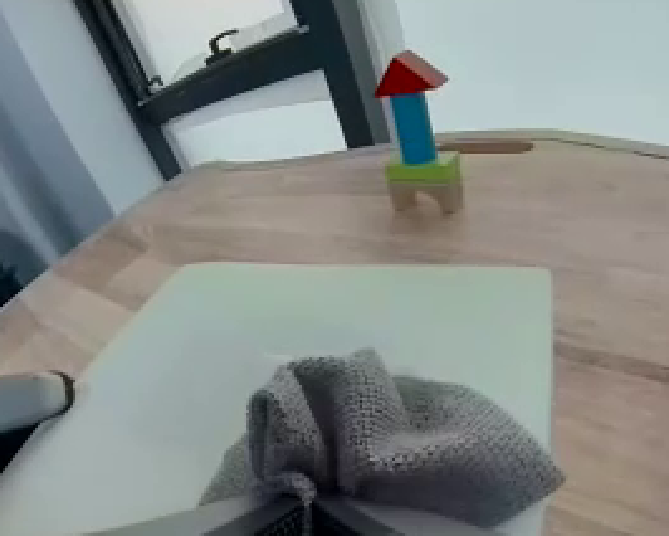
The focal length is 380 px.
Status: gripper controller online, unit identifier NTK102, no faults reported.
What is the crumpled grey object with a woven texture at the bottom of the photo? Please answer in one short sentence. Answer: It is a grey cloth.
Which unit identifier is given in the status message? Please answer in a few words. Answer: Unit identifier NTK102
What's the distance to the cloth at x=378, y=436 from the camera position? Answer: Approx. 4.0 in
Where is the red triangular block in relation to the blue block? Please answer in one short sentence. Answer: The red triangular block is on top of the blue block.
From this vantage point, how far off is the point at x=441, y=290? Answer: Approx. 6.4 in
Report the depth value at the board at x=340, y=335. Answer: Approx. 6.2 in
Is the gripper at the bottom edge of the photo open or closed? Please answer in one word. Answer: Closed
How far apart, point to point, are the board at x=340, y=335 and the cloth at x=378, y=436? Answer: Approx. 2.3 in
